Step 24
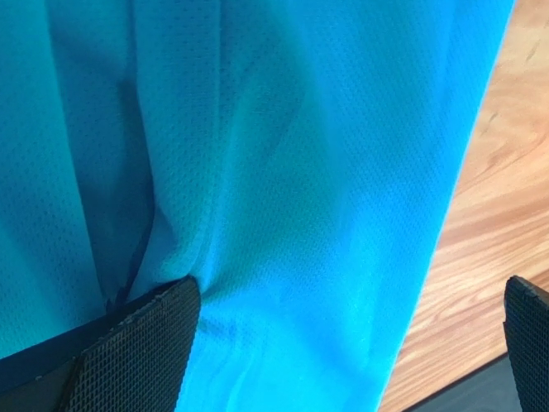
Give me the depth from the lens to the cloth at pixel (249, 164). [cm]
13.7
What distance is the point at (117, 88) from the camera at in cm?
11.8
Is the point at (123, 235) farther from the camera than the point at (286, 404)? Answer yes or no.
no
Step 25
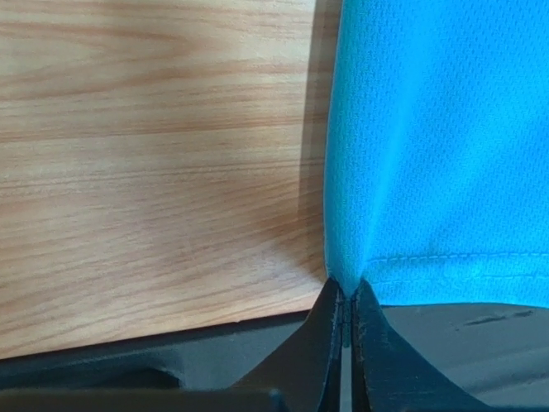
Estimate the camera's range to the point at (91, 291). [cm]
13.6
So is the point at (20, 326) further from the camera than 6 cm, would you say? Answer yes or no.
yes
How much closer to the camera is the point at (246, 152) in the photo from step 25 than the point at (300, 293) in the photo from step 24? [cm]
4.8
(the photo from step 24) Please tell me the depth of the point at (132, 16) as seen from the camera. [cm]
11.0
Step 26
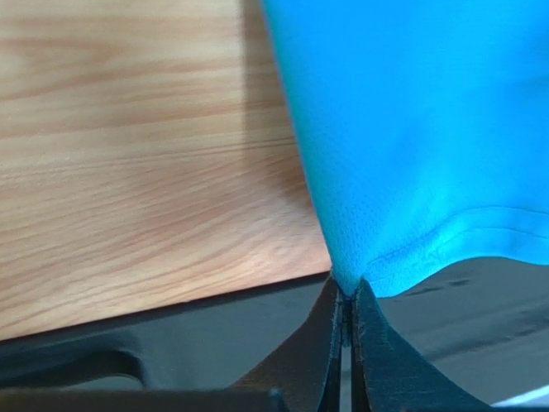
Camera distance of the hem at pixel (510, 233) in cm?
18.0
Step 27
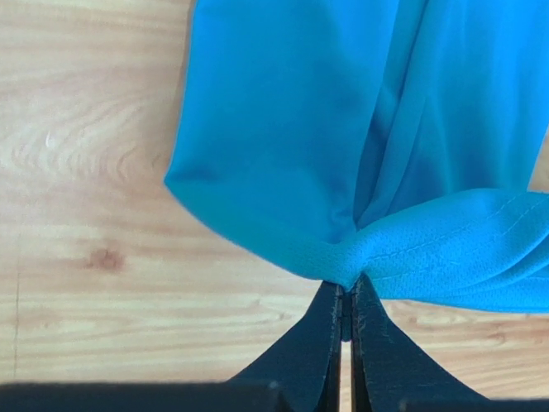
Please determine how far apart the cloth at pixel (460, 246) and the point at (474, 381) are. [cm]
25.8
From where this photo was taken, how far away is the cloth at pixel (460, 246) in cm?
14.7
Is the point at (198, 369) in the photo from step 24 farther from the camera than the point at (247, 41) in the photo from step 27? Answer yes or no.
no
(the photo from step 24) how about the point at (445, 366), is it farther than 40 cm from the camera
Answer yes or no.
no
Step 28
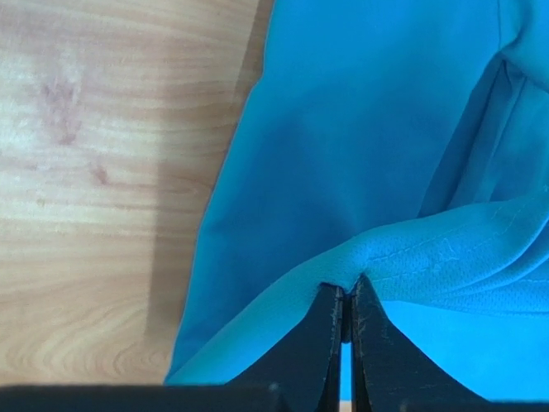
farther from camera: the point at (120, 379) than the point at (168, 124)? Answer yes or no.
yes
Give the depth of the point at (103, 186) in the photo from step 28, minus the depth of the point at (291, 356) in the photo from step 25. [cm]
14.9
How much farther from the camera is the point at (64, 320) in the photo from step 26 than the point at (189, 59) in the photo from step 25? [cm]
6.1
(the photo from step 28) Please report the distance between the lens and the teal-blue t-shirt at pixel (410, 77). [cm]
22.9
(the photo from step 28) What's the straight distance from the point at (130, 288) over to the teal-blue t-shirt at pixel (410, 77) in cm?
15.8
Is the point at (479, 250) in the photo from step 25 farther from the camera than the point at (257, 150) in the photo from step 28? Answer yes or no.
no
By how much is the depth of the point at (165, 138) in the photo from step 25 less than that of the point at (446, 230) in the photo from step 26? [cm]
5.6
